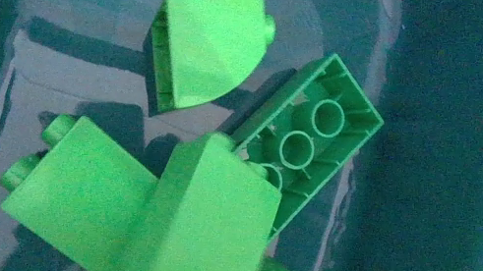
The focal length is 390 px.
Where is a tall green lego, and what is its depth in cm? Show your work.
Pixel: (79, 196)
Edges: (51, 245), (121, 147)
Size in the image = sqrt((121 - 51)^2 + (245 - 147)^2) = 120 px
Actual size ≈ 3.1 cm
Depth = focal length * actual size / size in the image = 390 * 3.1 / 120 = 10.1 cm
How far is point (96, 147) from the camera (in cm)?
10.0
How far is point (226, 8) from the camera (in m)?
0.107
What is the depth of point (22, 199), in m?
0.096
